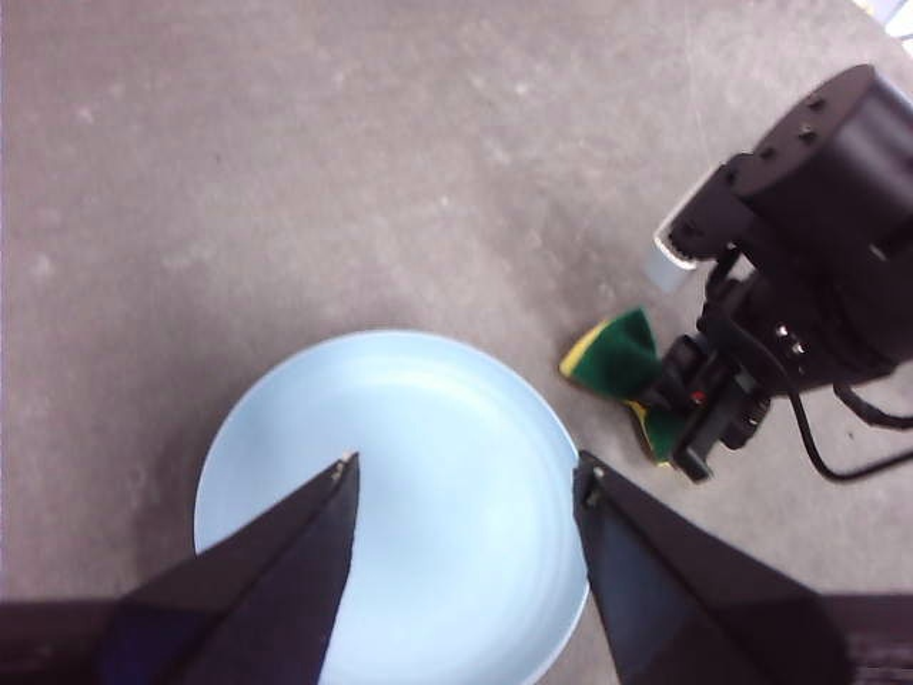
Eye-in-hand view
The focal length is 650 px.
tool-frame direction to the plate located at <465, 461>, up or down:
Down.
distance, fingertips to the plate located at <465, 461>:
24.0 centimeters.
